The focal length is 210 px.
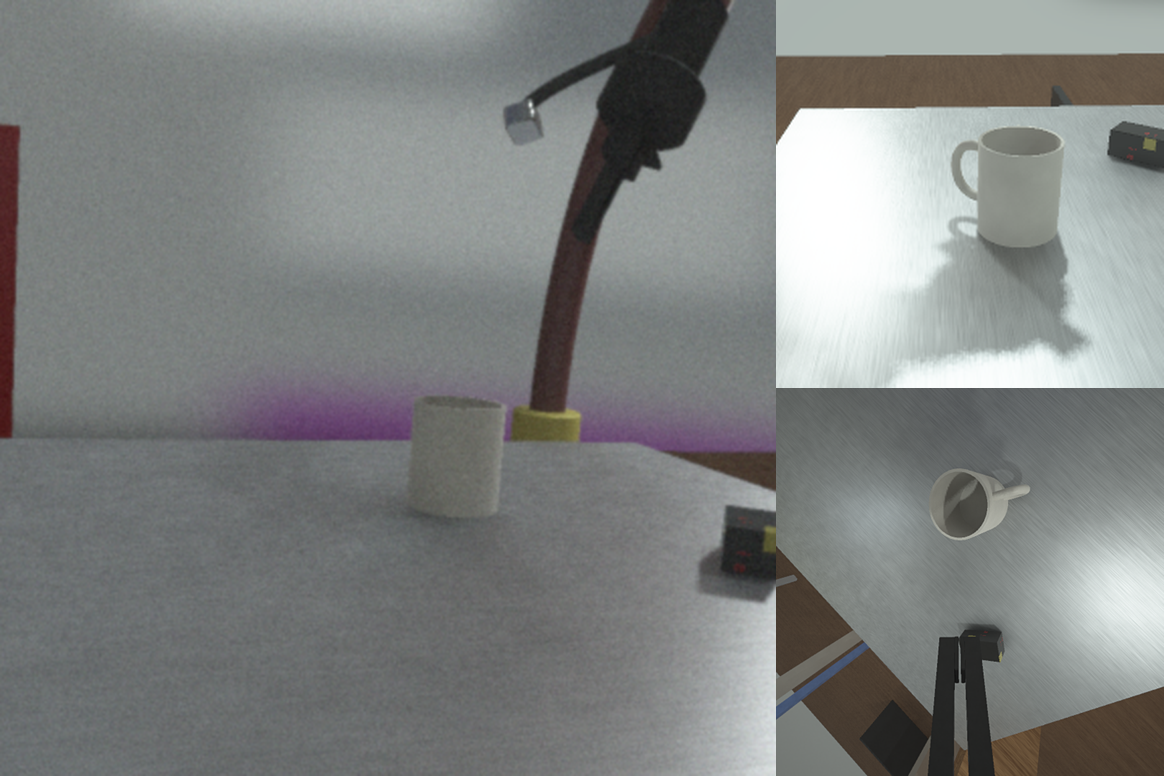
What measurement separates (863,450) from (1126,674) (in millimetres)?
564

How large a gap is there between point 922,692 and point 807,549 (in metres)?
0.471

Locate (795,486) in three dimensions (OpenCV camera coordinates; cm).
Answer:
(-39.7, -21.8, 45.7)

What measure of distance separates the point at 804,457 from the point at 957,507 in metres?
0.368

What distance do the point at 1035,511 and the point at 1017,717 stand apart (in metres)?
0.406

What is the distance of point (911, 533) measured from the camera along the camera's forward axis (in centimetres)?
38.7

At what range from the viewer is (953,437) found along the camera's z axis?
305 millimetres

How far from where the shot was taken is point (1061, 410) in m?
0.253

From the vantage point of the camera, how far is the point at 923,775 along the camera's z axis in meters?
1.496

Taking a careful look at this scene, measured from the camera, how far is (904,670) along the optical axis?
1.753 ft

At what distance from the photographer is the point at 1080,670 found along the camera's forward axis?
1.169 ft

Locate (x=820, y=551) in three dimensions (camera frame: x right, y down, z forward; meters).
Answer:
(-0.372, -0.076, 0.502)

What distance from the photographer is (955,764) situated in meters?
1.045

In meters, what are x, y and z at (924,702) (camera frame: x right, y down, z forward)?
(-0.120, 0.317, 0.548)

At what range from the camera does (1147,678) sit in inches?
12.68

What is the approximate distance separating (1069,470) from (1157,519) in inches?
4.52

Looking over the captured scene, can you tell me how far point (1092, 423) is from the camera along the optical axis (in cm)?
24.8
